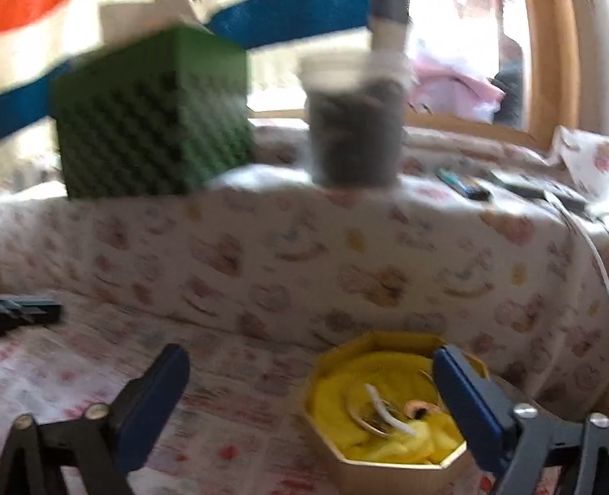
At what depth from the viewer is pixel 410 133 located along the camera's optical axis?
0.28 m

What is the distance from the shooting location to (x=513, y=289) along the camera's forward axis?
0.20 metres

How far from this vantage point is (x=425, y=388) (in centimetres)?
18.9

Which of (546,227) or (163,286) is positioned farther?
(163,286)

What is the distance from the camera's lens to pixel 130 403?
6.8 centimetres

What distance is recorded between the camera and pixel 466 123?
303 mm

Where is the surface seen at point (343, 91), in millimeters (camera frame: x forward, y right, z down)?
(195, 27, -110)

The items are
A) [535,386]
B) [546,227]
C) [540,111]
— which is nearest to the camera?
[546,227]

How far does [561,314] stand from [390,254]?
15.6 centimetres

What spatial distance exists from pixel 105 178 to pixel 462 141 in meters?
0.34

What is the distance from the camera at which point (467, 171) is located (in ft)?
0.88

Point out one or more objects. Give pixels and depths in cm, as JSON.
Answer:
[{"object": "box", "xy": [393, 467], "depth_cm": 11.4}]

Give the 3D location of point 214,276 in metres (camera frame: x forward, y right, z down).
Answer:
(0.263, -0.080, 0.025)

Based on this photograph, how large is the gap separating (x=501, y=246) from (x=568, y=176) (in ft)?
0.57

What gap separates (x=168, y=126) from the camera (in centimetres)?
19.1

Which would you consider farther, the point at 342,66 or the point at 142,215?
the point at 142,215

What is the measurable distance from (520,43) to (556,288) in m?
0.32

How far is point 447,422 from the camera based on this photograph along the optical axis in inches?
5.61
